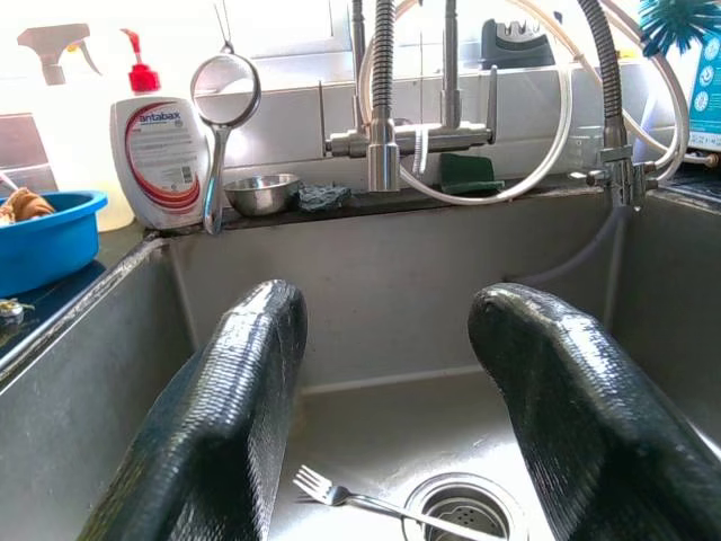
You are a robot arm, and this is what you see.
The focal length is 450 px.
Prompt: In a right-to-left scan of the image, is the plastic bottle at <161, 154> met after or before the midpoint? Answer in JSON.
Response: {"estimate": "after"}

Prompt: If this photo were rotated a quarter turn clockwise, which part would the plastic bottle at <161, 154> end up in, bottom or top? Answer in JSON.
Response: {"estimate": "top"}

